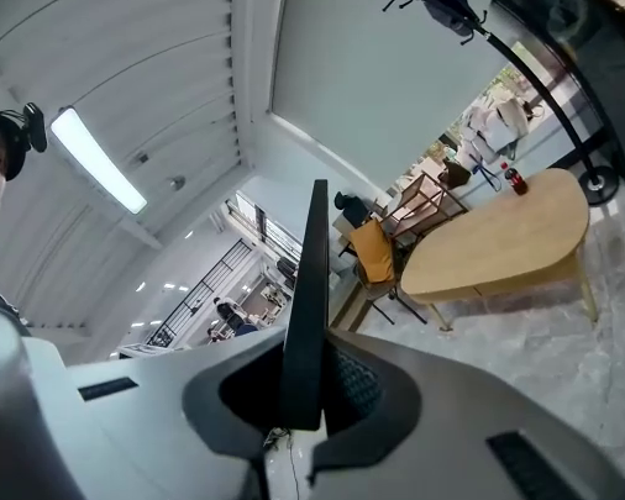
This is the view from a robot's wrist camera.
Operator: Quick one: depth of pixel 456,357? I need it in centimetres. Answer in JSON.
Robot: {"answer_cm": 83.0}
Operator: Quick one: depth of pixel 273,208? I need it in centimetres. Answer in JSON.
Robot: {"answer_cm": 373.4}
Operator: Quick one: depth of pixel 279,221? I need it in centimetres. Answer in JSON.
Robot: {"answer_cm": 405.2}
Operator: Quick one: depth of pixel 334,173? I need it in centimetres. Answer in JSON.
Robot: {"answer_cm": 205.9}
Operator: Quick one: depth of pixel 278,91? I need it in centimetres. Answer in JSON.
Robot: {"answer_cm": 177.3}
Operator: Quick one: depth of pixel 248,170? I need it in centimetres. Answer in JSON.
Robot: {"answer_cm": 292.0}
